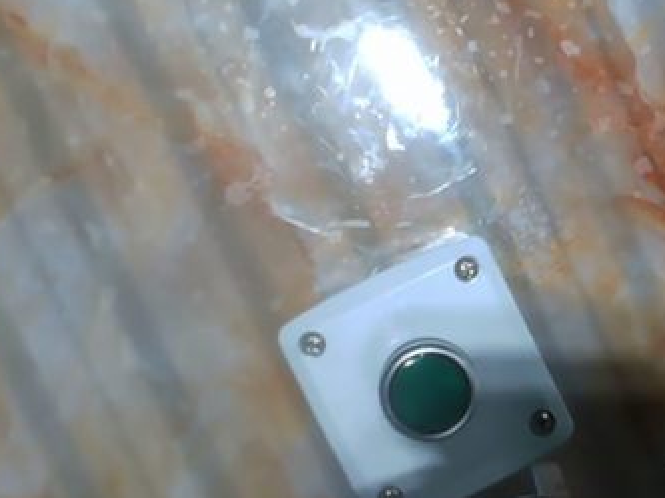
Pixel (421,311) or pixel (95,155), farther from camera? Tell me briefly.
I'd go with pixel (95,155).
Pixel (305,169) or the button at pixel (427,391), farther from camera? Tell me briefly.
I'd go with pixel (305,169).
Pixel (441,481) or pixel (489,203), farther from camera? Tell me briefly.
I'd go with pixel (489,203).
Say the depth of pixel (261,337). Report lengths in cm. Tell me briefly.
It's 35.1 cm away.
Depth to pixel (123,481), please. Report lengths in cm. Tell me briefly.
Approximately 35.7 cm.
